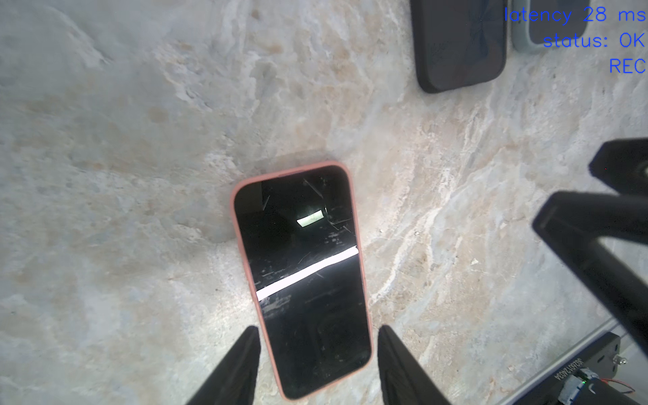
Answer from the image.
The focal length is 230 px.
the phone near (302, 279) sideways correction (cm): left: 0.9
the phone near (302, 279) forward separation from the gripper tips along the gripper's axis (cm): 5.2
